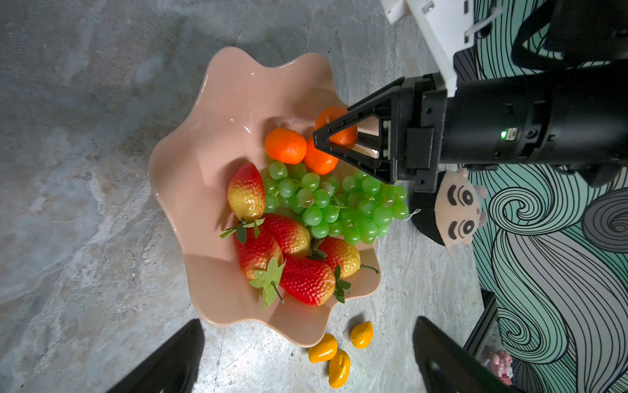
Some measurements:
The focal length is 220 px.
Operator: how much further does the gripper need to advance to be level with the peach-pink fruit bowl @ (218, 136)
Measure in cm. A rough figure will do. Don't use digits.
Robot: Thirteen centimetres
Operator: Does the peach-pink fruit bowl @ (218, 136) lie on the left-hand or right-hand side of the gripper?
Robot: Left
